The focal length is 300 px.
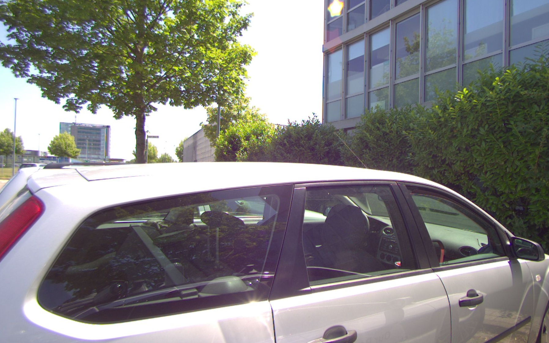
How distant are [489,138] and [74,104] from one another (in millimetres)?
11816

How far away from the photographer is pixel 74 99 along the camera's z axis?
998 cm

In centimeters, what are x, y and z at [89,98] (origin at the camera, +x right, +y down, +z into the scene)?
(-695, -262, 1144)

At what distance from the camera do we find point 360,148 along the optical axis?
7516 mm

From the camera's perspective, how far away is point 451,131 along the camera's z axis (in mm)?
5051

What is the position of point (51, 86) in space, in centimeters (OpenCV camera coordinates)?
(-657, -241, 904)

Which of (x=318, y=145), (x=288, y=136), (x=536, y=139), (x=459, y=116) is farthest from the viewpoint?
(x=288, y=136)

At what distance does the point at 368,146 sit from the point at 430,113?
213 cm

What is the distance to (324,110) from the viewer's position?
14.1 meters

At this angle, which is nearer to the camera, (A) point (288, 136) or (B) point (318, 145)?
(B) point (318, 145)

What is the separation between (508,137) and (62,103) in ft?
38.4

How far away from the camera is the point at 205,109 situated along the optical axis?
20.1m

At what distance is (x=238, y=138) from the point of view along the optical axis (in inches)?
510

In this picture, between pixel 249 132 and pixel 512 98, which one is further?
pixel 249 132

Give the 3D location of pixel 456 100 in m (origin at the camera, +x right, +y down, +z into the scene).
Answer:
(3.10, -1.16, 5.03)

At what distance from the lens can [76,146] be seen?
7638cm

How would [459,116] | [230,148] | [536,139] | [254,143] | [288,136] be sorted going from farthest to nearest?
1. [230,148]
2. [254,143]
3. [288,136]
4. [459,116]
5. [536,139]

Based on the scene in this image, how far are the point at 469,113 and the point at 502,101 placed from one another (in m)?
0.49

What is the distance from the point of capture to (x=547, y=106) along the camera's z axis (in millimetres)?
4173

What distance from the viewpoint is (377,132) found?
724 centimetres

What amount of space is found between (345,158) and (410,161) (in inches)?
80.2

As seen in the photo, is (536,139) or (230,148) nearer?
(536,139)

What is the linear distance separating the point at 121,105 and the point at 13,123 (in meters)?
30.0
